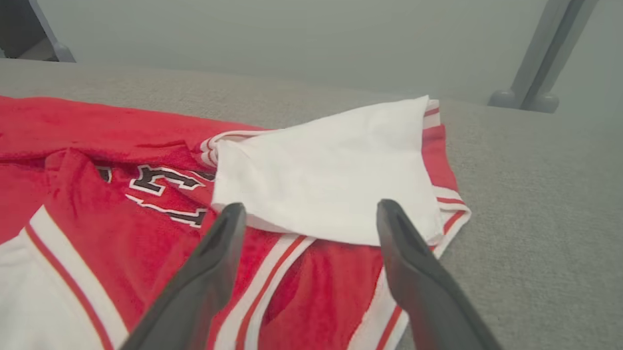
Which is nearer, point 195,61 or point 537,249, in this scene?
point 537,249

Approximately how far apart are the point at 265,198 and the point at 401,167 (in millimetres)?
85

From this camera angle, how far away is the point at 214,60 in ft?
2.115

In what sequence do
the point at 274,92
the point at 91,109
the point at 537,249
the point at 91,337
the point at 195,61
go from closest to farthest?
the point at 91,337
the point at 537,249
the point at 91,109
the point at 274,92
the point at 195,61

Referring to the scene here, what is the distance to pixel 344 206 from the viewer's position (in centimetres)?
17.6

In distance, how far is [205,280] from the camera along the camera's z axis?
0.073 m

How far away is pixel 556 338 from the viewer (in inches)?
6.06

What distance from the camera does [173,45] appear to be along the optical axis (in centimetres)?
64.4

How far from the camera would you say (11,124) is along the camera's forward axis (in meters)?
0.215

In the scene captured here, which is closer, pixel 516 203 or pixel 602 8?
pixel 516 203

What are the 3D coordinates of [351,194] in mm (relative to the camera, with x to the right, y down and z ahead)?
(22, 11, 183)

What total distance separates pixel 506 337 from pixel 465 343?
0.115m

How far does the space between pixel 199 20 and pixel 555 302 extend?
2.104 feet

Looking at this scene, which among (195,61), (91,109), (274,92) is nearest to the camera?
(91,109)

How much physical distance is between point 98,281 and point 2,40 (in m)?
1.455

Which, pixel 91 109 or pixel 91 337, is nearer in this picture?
pixel 91 337

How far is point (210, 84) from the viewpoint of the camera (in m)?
0.321

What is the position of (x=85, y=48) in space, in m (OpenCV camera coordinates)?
(-0.496, -0.278, 0.692)

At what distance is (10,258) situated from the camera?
0.151m

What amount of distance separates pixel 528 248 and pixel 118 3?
2.428 ft

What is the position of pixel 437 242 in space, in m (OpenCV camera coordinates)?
(0.065, 0.035, 0.175)

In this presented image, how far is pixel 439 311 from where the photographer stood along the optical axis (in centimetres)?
7.1

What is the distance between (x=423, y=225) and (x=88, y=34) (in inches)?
31.06
